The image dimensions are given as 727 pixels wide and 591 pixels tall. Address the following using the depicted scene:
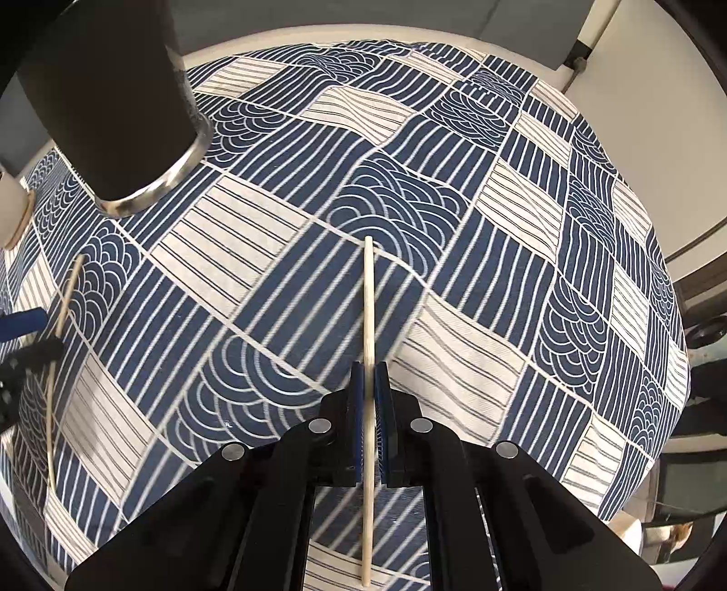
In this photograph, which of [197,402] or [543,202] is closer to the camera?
[197,402]

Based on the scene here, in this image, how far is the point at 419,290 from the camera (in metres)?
0.146

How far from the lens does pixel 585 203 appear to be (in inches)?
7.74

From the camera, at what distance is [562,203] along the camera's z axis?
0.617ft

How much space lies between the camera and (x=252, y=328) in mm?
130

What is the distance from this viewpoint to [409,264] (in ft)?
0.490

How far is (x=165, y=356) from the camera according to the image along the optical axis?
0.119 metres

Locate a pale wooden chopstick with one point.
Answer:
[369,296]

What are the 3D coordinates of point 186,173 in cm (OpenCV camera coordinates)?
(-12.4, -9.0, 15.2)

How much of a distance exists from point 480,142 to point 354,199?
0.134 meters

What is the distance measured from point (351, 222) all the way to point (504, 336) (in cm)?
10.8

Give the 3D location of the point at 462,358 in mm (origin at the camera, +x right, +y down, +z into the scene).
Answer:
(52, 29, 137)

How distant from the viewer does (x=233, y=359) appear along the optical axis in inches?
4.89

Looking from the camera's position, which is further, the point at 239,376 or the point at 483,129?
the point at 483,129

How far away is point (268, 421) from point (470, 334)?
11.1 centimetres

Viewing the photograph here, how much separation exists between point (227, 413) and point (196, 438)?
0.024 m

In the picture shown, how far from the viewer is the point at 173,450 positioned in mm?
105

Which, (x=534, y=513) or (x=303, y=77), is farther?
(x=303, y=77)
